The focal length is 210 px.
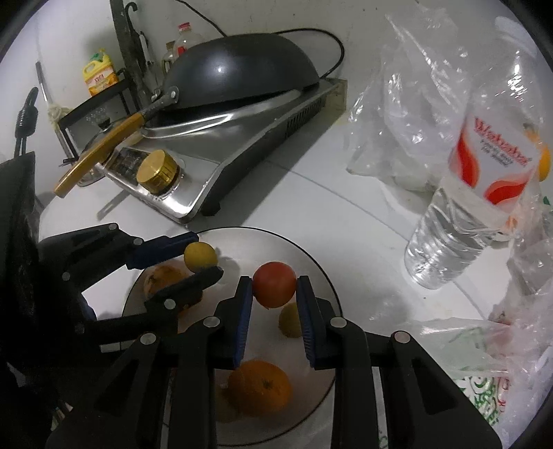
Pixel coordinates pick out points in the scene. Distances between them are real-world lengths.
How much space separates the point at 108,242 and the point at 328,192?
0.233 m

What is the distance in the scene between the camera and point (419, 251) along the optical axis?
0.493ft

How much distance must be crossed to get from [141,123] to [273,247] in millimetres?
272

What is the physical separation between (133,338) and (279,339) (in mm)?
102

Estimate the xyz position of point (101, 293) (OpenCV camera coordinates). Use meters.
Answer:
(-0.211, 0.083, 0.187)

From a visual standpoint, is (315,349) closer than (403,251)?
Yes

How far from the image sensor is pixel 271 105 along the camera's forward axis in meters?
0.239

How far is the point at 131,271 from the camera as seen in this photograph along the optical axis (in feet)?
0.675

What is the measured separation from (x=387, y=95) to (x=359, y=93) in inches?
10.99

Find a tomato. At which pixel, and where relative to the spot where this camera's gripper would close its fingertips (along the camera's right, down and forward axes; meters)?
[274, 284], offset (-0.001, -0.004, -0.014)

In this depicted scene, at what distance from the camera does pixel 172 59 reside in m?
0.455

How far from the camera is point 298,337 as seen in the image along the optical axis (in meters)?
0.142

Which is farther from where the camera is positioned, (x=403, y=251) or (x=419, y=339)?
(x=403, y=251)

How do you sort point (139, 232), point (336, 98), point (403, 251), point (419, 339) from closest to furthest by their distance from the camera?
point (419, 339), point (403, 251), point (139, 232), point (336, 98)

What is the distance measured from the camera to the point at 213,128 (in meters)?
0.225

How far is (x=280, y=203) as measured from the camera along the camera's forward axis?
0.807 feet

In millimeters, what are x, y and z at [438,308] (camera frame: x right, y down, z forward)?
(152, 77, 141)

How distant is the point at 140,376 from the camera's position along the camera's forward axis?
4.4cm
